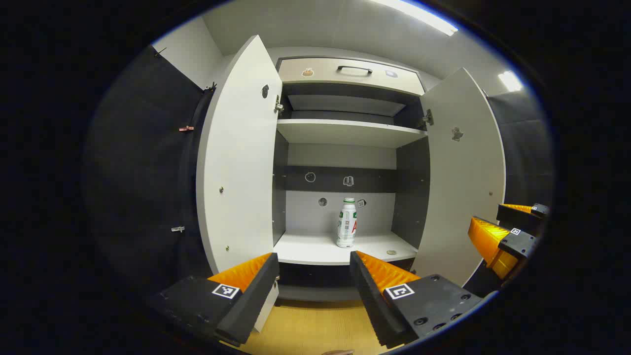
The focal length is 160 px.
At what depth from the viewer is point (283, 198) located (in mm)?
636

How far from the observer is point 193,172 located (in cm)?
80.7

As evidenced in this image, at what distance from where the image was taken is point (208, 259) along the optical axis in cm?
15.1

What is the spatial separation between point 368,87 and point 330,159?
37.9cm

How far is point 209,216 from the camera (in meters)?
0.160

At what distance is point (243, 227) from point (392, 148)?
27.96 inches

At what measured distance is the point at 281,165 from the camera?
570 mm

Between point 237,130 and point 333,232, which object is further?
point 333,232

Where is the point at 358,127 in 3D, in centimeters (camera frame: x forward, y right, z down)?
(45.4, 13.4, -18.5)

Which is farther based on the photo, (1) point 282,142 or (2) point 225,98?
(1) point 282,142

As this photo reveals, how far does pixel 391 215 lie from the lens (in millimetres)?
673

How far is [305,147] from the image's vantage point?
0.686m

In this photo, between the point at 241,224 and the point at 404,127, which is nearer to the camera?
the point at 241,224

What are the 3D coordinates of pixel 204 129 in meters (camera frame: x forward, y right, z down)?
(0.153, -0.139, -0.071)

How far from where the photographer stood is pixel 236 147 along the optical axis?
225 millimetres

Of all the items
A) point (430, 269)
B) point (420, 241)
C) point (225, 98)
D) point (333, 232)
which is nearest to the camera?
point (225, 98)

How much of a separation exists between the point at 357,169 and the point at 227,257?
0.616 metres

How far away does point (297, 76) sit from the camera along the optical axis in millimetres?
425

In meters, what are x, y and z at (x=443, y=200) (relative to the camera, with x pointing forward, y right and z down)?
(0.321, 0.348, 0.065)

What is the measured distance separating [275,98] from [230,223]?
0.371 meters

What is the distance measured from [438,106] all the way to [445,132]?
0.098m

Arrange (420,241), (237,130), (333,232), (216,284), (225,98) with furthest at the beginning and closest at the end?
(333,232)
(420,241)
(237,130)
(225,98)
(216,284)

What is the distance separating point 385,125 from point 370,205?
1.336 ft
